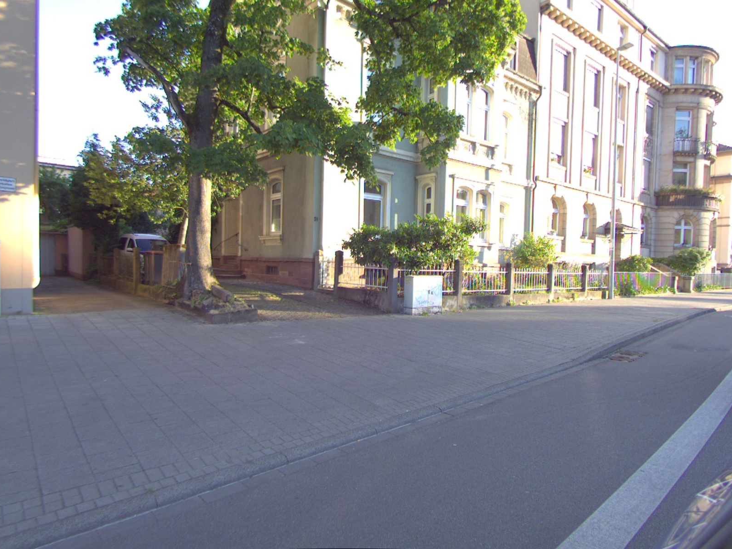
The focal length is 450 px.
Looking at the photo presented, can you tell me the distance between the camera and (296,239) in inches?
596

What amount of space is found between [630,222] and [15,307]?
31.8m

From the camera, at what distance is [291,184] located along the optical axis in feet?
50.4

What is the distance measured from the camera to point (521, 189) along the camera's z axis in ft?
70.9

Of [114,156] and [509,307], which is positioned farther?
[509,307]

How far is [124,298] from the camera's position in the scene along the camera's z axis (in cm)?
1173

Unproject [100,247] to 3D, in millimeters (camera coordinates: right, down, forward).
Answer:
(-11021, -1080, 18355)

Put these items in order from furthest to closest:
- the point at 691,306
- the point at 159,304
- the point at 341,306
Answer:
1. the point at 691,306
2. the point at 341,306
3. the point at 159,304

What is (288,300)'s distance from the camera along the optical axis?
472 inches

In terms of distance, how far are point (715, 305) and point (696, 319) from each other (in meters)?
4.77

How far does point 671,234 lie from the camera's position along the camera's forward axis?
32512mm

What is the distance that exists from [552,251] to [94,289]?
18874 millimetres

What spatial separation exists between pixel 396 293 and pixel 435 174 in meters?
6.48

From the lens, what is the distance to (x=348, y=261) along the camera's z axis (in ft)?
49.6

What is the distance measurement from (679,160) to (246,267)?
3304 cm

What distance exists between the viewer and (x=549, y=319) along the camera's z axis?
1187 cm

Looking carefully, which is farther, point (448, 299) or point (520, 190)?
point (520, 190)

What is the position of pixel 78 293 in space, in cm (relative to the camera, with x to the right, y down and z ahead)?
(-868, 54, 1333)

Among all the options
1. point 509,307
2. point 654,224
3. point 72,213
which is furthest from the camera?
point 654,224

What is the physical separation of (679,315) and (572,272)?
13.7ft

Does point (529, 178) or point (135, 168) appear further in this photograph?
point (529, 178)

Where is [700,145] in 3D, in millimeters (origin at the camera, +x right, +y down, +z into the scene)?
(23322, -8665, 32703)

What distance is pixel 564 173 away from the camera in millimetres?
24270
